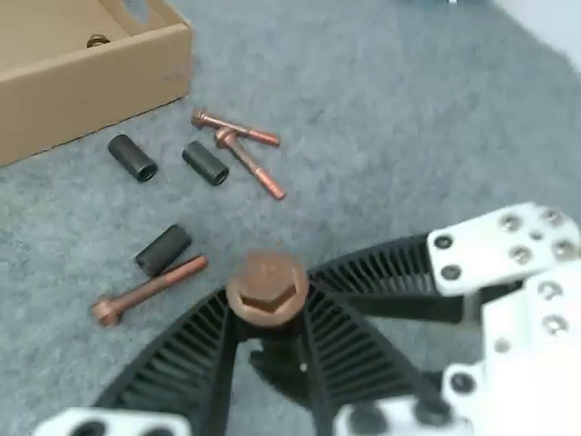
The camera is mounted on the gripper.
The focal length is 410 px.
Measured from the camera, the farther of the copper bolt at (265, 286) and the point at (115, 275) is the point at (115, 275).
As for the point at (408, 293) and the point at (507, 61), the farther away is the point at (507, 61).
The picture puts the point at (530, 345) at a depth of 9.3 centimeters.
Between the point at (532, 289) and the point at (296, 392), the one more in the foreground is the point at (532, 289).
